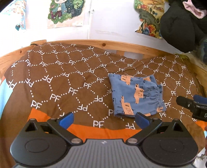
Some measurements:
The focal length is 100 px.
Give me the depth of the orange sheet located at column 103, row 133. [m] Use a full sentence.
The orange sheet located at column 103, row 133 is at a depth of 0.244 m.
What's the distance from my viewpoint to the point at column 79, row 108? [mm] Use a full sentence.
Looking through the camera, the point at column 79, row 108 is about 294 mm away.
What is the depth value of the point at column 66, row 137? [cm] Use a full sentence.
In this image, the depth of the point at column 66, row 137 is roughly 6.2 cm.
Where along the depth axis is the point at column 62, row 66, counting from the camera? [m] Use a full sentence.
Looking through the camera, the point at column 62, row 66 is about 0.360 m away.
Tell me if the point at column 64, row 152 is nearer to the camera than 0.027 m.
no
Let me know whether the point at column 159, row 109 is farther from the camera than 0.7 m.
no
